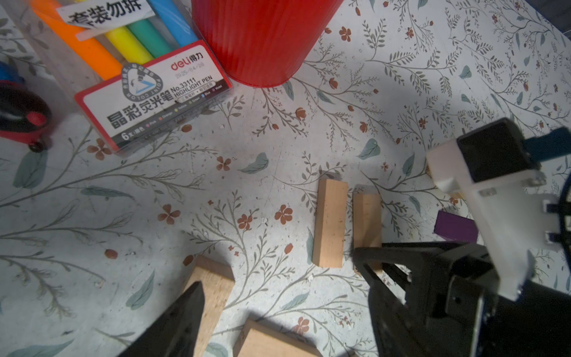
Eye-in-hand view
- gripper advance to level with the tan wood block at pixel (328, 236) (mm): 80
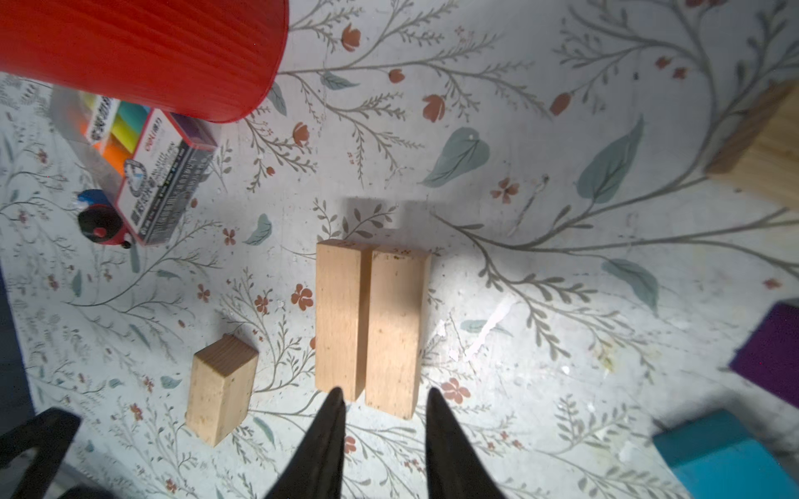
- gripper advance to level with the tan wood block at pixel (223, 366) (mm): 71
